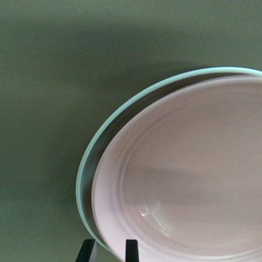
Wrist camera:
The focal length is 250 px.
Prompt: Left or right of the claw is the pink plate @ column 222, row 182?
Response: Right, no doubt.

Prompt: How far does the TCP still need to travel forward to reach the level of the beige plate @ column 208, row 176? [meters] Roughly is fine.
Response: Roughly 0.06m.

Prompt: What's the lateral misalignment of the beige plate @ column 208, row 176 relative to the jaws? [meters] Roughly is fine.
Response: Looks like 0.08m right.

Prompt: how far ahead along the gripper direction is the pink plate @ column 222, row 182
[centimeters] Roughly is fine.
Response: 7cm or so.

